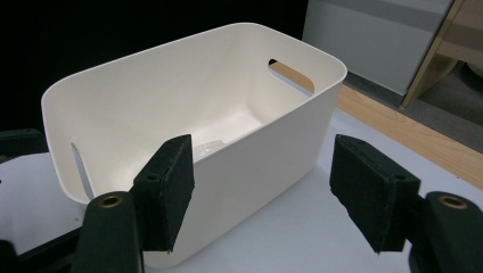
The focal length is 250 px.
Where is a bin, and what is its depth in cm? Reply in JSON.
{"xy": [188, 97], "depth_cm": 34.9}
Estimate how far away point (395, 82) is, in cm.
132.4
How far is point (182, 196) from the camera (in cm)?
8.7
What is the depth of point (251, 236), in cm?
27.4
